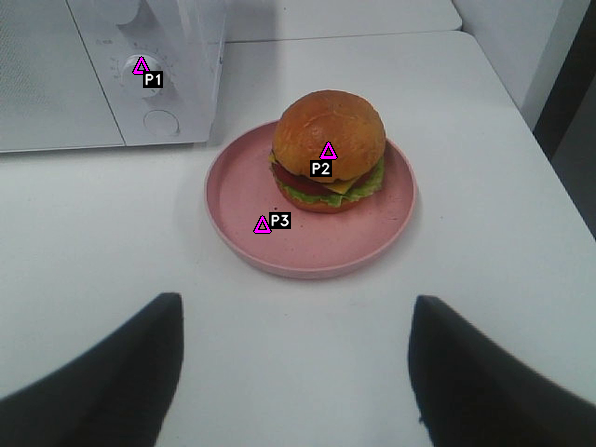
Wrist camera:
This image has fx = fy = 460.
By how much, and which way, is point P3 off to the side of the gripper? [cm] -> left by 2.9
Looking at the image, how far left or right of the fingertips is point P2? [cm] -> right by 3.1
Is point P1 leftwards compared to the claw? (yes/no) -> yes
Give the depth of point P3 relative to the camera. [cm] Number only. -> 44.7
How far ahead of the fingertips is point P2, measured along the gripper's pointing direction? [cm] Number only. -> 28.0
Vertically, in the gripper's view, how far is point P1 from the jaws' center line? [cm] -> up by 4.1
